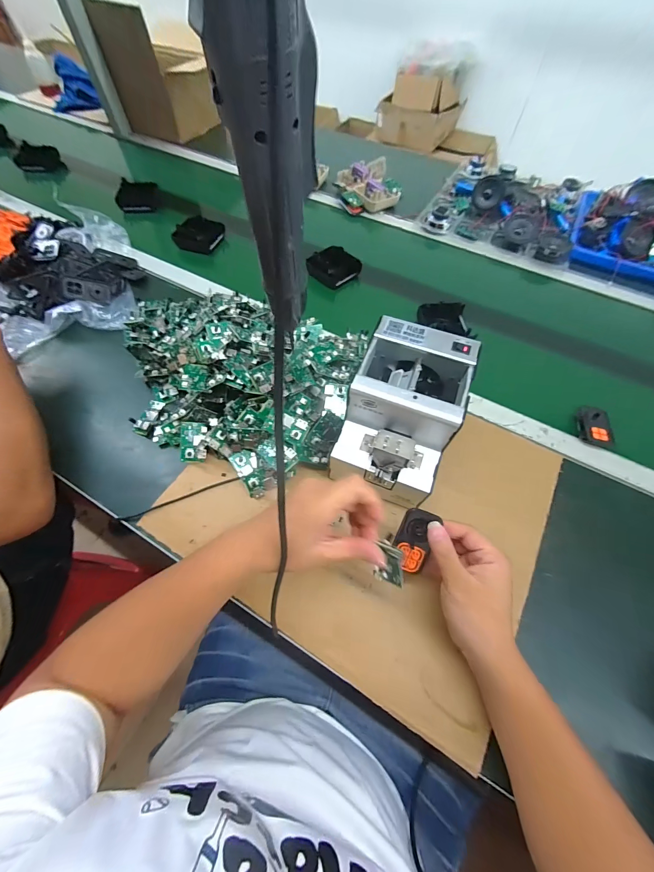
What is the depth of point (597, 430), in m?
0.477
